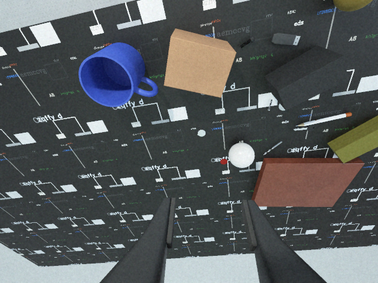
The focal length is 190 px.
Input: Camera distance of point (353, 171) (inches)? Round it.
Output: Approximately 20 inches.
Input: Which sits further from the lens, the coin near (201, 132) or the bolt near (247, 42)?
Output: Looks like the coin.
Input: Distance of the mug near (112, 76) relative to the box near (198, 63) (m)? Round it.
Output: Looks like 0.20 metres.
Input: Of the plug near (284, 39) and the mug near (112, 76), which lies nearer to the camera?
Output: Closer: the plug
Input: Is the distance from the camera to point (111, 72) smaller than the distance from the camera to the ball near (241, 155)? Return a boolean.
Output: True
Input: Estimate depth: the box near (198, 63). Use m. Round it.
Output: 0.28 metres or so.
